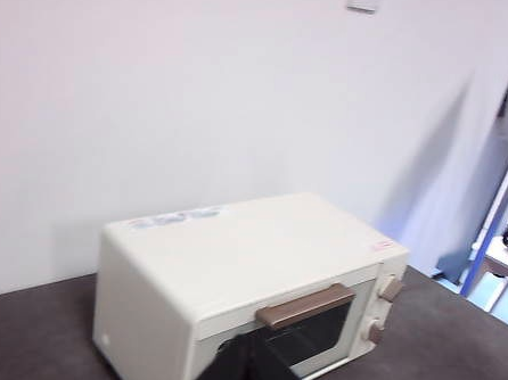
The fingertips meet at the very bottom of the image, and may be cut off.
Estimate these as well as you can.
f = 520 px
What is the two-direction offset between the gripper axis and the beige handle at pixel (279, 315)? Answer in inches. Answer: Move the gripper 1.3 inches to the right and 7.3 inches down.
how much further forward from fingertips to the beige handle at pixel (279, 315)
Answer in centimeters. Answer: 37.7 centimeters.
